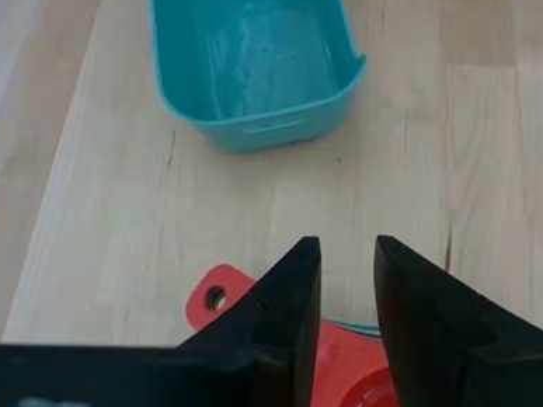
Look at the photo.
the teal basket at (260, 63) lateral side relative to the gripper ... left
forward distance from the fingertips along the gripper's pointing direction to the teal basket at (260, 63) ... 20.4 centimeters
